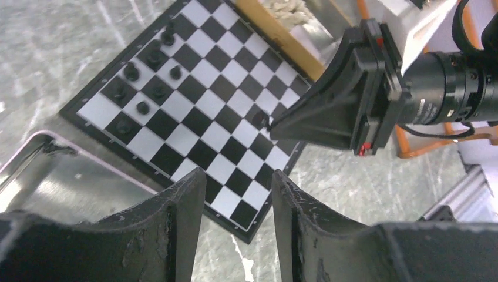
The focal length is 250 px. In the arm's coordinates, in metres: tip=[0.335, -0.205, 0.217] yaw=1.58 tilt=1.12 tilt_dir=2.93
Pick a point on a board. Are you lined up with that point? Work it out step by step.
Board: pixel (167, 107)
Going straight down, the gripper lands at: (181, 181)
Error right in the picture ≈ -0.024 m
Error up in the picture ≈ 0.094 m
Picture right, in the arm's axes = (cos(yaw), sin(yaw)) = (cos(1.58), sin(1.58)) = (-0.009, 1.000)
Picture up, in the arm's axes = (-sin(yaw), cos(yaw)) = (-1.000, -0.009)
Move = error right × picture right + error up × picture up = -0.024 × (-0.009, 1.000) + 0.094 × (-1.000, -0.009) = (-0.094, -0.025) m
Target = tip + move = (0.335, -0.205) + (-0.094, -0.025) = (0.241, -0.230) m
Length of the move = √((-0.094)² + (-0.025)²) = 0.097 m
Lined up (within 0.02 m)? 0.097 ≥ 0.02, so no
